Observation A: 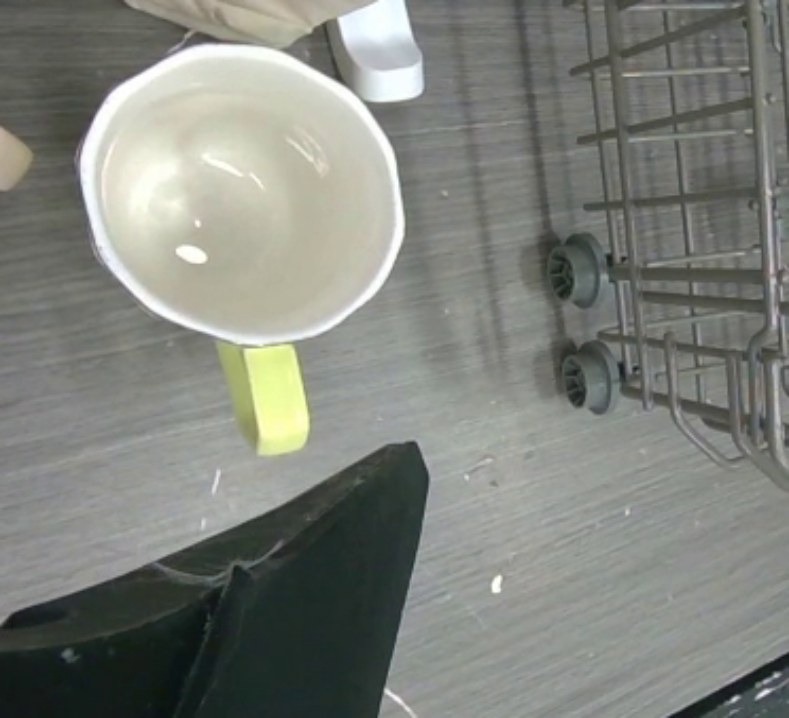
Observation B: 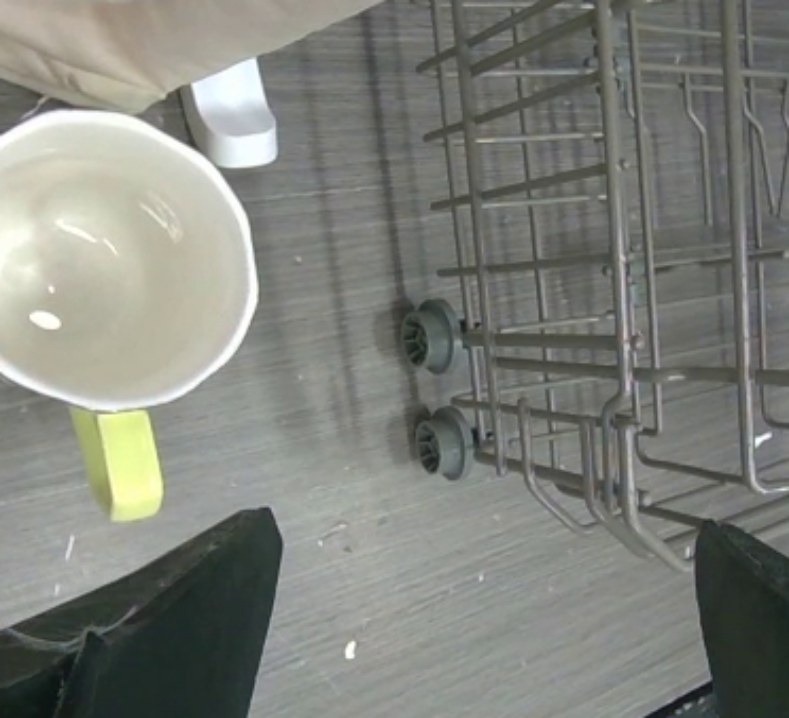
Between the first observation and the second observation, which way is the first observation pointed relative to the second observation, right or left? left
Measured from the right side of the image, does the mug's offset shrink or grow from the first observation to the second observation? grow
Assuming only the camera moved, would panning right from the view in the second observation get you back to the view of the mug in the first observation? no
